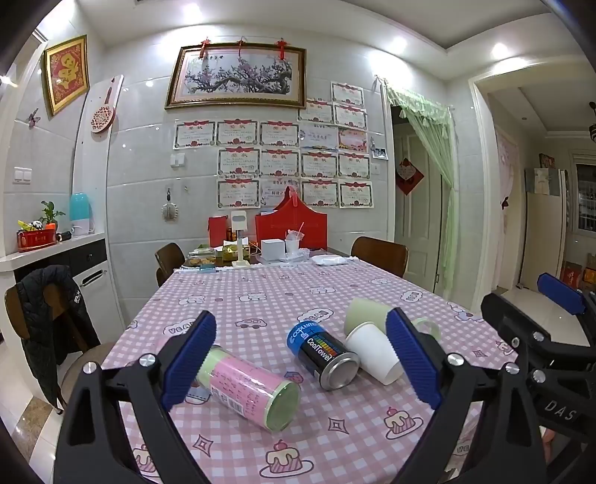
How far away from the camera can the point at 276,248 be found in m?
1.083

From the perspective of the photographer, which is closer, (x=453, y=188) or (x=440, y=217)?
(x=453, y=188)

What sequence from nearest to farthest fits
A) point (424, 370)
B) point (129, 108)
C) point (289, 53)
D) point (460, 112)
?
point (424, 370) → point (129, 108) → point (289, 53) → point (460, 112)

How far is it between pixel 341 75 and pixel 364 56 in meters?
0.404

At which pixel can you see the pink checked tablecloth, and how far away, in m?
(261,298), 0.623 m

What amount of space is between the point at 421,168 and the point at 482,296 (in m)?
1.523

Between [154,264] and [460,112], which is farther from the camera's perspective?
[460,112]

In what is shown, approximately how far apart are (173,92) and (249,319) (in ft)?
5.116

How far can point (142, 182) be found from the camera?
118.8cm

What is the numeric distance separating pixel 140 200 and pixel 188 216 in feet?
1.199

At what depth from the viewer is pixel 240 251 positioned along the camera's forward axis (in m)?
0.956

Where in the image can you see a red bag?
[291,227]

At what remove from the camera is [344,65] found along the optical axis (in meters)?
1.396

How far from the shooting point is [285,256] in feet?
3.501

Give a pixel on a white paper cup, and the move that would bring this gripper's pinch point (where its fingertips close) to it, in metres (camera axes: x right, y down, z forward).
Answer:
(373, 352), offset (0.104, 0.111, 0.160)

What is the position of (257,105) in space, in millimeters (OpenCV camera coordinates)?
(-279, -961, 1306)

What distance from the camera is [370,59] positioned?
4.722 ft

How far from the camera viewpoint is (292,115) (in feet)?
4.534

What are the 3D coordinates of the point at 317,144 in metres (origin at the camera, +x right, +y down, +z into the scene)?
(0.121, -0.718, 1.465)

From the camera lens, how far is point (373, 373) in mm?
278
